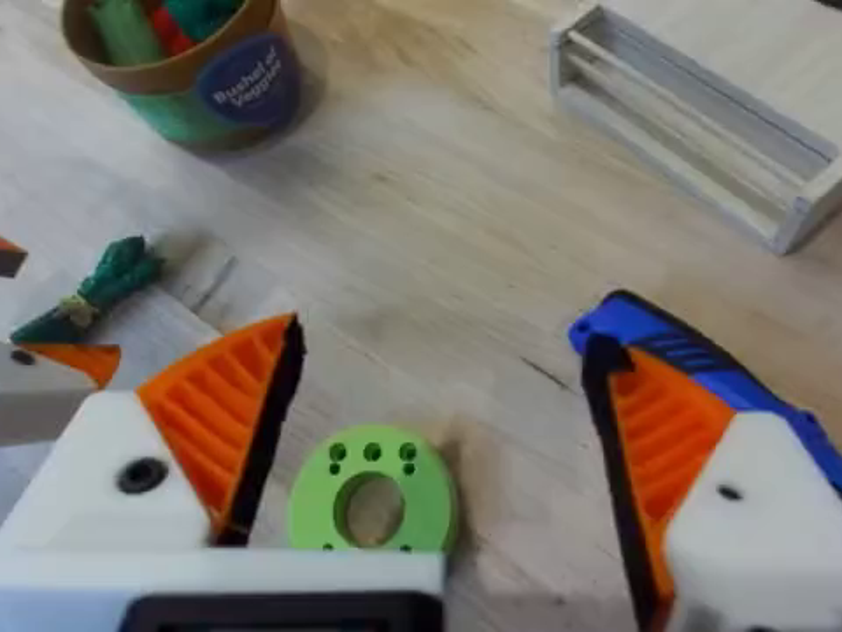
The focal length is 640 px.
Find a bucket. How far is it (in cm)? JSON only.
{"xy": [216, 95], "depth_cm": 40.8}
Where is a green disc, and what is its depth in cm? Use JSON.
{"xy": [369, 453], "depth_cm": 34.3}
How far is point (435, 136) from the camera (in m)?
0.440
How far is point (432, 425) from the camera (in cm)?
35.6
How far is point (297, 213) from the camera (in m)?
0.434
